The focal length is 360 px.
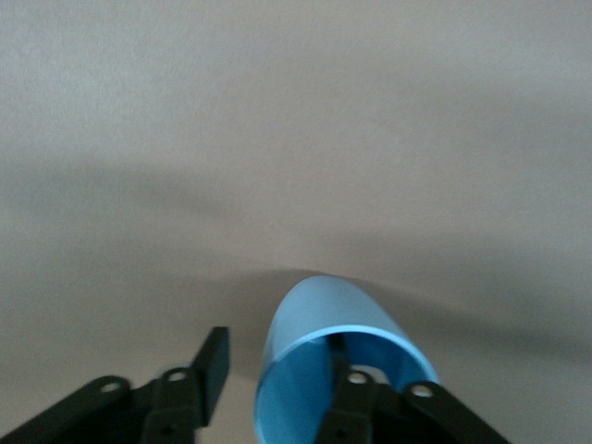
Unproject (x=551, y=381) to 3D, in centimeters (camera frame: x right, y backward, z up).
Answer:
(18.3, -25.7, -11.3)

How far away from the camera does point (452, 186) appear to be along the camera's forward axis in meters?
0.230

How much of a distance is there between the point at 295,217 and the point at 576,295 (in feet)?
0.663

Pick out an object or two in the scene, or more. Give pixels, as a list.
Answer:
- blue cup (319, 347)

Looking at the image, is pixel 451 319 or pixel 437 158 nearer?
pixel 437 158

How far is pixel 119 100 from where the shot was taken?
21.6 centimetres

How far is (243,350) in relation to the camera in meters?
0.248

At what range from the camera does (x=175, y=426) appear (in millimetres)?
86

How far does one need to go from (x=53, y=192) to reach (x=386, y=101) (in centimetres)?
21.6

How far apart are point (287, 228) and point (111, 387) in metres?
0.143

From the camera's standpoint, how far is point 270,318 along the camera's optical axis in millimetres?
244

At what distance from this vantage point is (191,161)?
8.79 inches

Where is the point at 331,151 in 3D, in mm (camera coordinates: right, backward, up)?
(20, -224, 47)

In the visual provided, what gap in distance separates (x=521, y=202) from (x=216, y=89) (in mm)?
207

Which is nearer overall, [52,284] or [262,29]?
[262,29]

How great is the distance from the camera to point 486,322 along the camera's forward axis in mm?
247

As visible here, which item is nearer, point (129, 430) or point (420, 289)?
point (129, 430)

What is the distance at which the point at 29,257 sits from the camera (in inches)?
9.12
